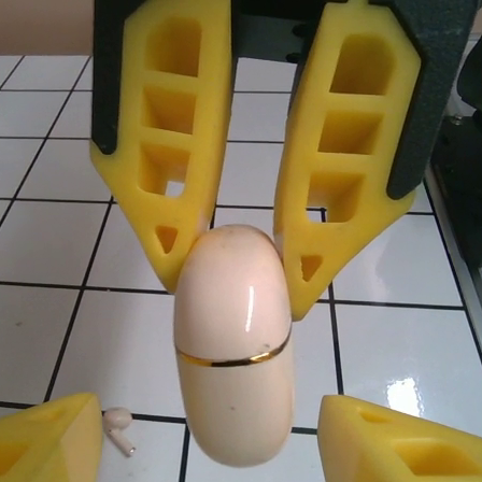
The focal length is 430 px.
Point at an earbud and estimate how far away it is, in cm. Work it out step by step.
Position in the image: (115, 419)
Opposite edges: (116, 407), (120, 450)
Size in the image = sqrt((120 - 116)^2 + (450 - 407)^2) = 43 px
Real size ≈ 2.6 cm
Distance from the camera = focal length * real size / size in the image = 430 * 2.6 / 43 = 26.0 cm
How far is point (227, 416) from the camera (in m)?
0.074
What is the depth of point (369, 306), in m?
0.326
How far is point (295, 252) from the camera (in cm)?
9.0
